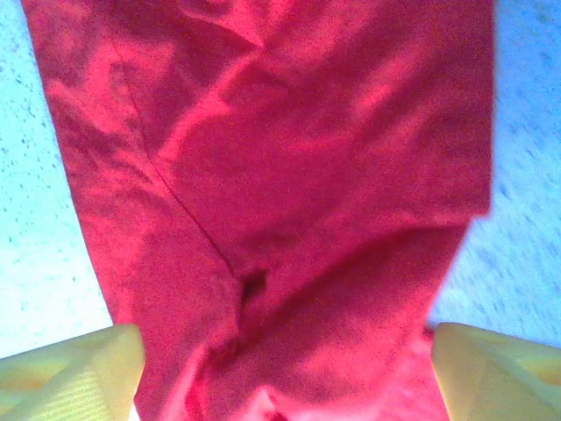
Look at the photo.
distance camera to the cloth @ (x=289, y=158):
18.5 centimetres
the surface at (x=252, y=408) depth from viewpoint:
17.3 centimetres
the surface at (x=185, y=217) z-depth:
19.8 centimetres
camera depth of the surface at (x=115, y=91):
18.5 centimetres
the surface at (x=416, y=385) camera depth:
20.5 centimetres
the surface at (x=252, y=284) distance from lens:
19.1 centimetres
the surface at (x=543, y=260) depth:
18.4 centimetres
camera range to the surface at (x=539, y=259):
18.5 centimetres
